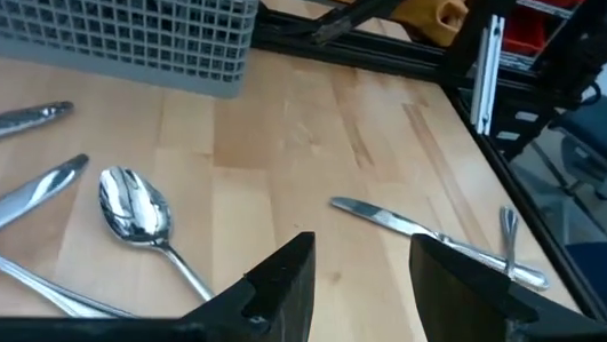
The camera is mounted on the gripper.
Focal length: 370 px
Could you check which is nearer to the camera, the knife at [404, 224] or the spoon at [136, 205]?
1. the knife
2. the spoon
2
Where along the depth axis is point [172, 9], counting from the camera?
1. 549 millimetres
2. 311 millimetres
2
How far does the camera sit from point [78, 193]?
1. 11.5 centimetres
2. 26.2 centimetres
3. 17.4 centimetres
2
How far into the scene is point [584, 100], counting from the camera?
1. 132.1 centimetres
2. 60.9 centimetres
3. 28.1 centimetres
2
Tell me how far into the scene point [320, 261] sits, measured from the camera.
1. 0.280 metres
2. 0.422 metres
1
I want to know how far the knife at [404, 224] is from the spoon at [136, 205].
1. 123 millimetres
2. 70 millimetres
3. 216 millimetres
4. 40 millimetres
3
